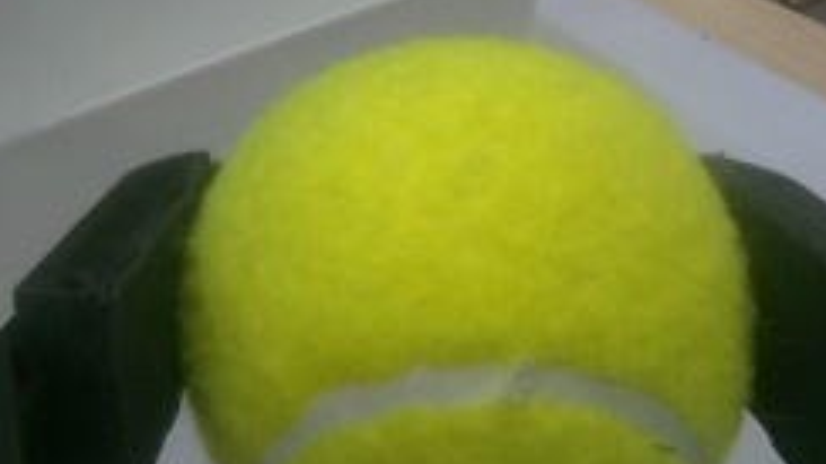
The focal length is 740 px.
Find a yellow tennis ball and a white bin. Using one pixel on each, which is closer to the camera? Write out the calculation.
Yellow tennis ball: at (468, 313), depth: about 6.7 cm
White bin: at (99, 59), depth: about 28.9 cm
Compare the depths: 6.7 < 28.9
Closer: yellow tennis ball
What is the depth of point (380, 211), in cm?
7.0
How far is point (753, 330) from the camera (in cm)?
8.3
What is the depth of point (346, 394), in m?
0.069
